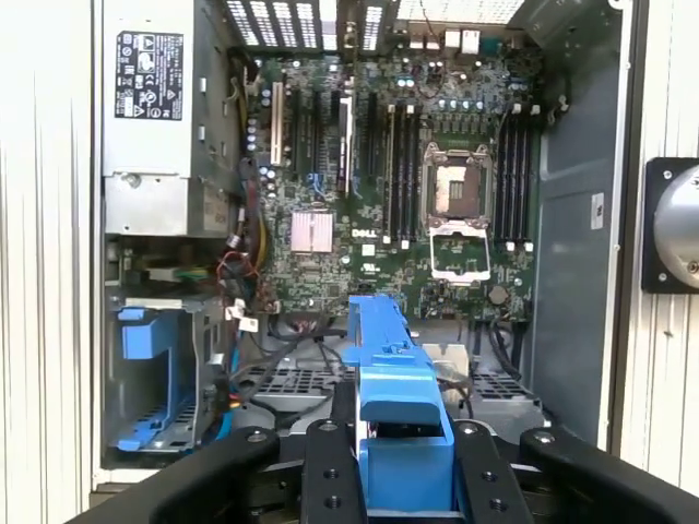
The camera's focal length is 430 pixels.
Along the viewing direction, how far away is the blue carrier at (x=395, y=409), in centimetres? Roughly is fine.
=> Roughly 11 cm
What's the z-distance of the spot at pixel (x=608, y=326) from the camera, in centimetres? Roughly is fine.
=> Roughly 34 cm
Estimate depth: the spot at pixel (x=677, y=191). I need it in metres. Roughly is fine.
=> Roughly 0.49 m
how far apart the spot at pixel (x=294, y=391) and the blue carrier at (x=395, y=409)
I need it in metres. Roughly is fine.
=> Roughly 0.33 m
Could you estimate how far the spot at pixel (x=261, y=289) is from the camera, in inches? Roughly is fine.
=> Roughly 19 in
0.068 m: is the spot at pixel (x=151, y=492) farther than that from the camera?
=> Yes
